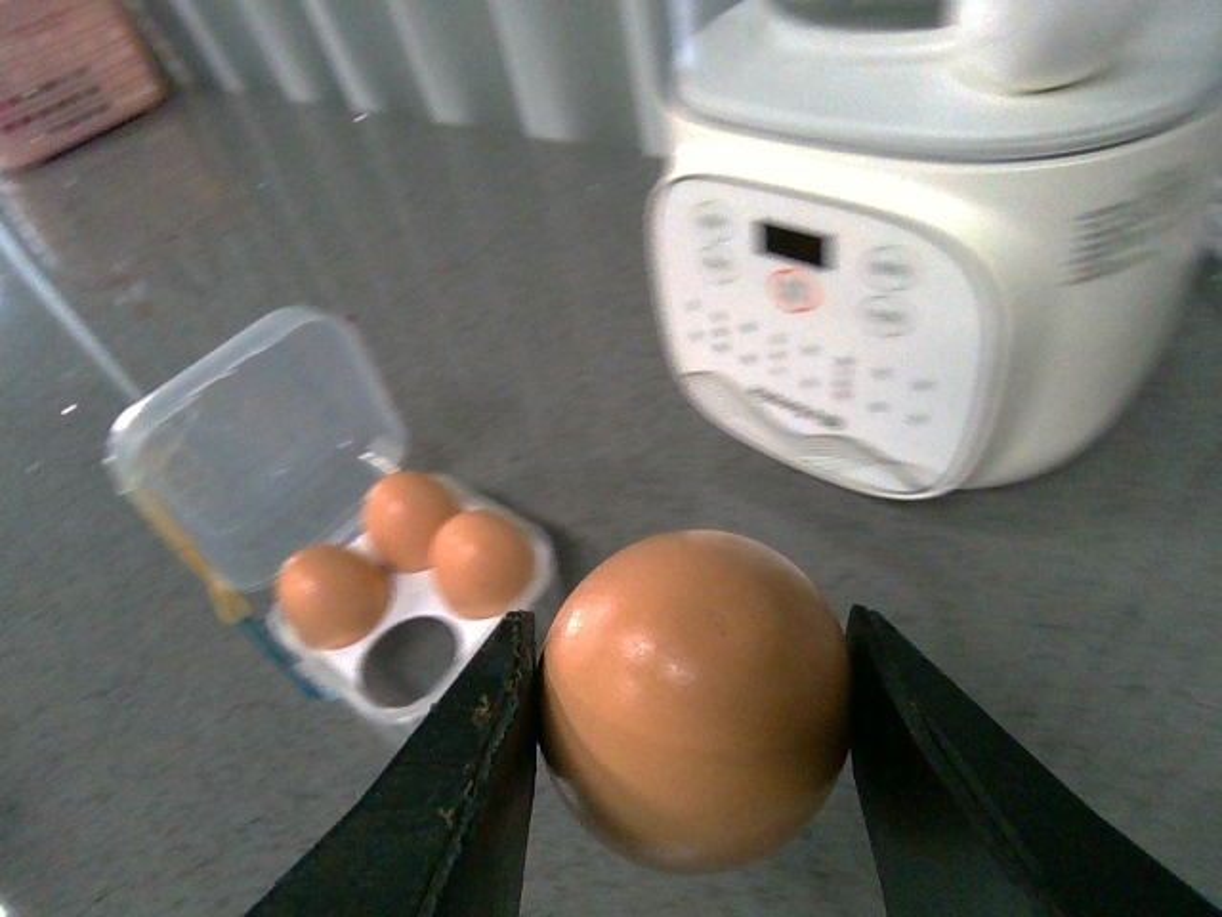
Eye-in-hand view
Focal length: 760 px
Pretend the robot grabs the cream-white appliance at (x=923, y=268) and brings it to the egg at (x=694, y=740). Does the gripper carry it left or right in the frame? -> left
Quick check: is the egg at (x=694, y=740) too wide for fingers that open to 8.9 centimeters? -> no
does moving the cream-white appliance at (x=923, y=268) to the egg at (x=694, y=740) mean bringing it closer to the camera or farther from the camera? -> closer
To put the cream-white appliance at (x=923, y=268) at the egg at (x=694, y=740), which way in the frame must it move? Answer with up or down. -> down
